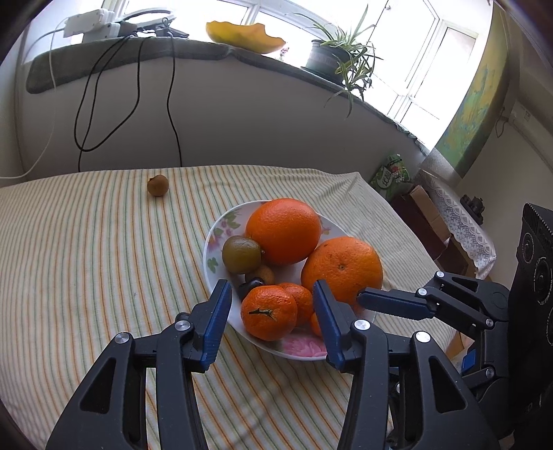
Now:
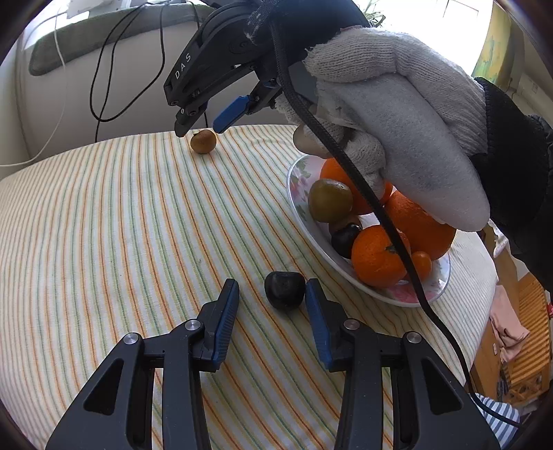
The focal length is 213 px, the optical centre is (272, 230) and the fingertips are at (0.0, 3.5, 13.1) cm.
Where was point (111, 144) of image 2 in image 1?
[86, 177]
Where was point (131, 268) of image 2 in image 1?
[87, 292]
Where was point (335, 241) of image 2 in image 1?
[240, 292]
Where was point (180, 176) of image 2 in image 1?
[134, 217]
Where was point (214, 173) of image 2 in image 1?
[161, 217]
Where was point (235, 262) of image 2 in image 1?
[160, 299]
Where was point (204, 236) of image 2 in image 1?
[141, 274]
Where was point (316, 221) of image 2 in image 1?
[230, 272]
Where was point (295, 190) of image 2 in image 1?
[215, 243]
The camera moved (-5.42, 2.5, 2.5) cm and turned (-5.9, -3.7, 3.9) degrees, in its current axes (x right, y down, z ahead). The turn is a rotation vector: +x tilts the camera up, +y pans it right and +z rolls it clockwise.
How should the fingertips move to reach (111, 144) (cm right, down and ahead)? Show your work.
Match in image 1: (86, 177)
Lens distortion: too large to triangulate
Estimated depth ≈ 18.0 cm
Right of the camera ≈ -18.7 cm
Down from the camera ≈ -10.0 cm
Offset = (right, down, depth) - fingertips = (-18.7, -10.0, 18.0) - (0.0, 3.5, 13.1) = (-18.7, -13.5, 4.9) cm
Would the fingertips close on that exact spot? no
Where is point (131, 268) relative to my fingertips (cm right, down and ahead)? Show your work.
Match in image 1: (87, 292)
Lens distortion: too large to triangulate
Estimated depth ≈ 11.3 cm
Right of the camera ≈ -9.0 cm
Down from the camera ≈ 2.4 cm
Offset = (right, down, depth) - fingertips = (-9.0, 2.4, 11.3) - (0.0, 3.5, 13.1) = (-9.0, -1.1, -1.8) cm
Would the fingertips close on that exact spot? no
